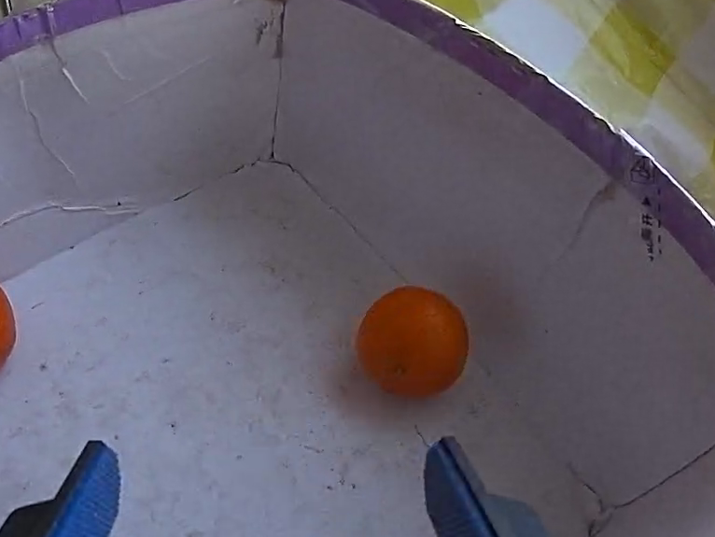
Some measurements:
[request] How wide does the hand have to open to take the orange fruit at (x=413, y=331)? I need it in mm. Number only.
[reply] 42
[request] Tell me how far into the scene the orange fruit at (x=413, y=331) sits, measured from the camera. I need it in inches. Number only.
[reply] 8.2
